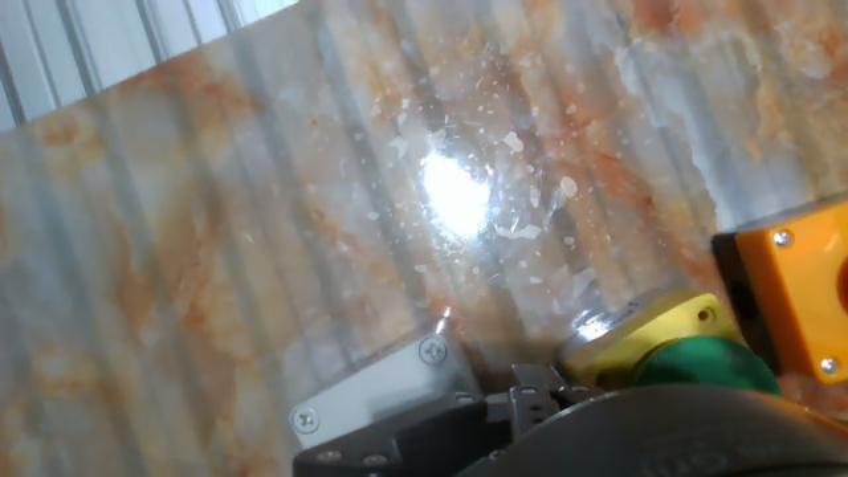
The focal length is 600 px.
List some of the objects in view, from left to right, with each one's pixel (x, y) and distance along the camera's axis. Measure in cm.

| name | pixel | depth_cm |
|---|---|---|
| yellow box with green button | [681, 335] | 26.0 |
| orange control box | [796, 268] | 26.1 |

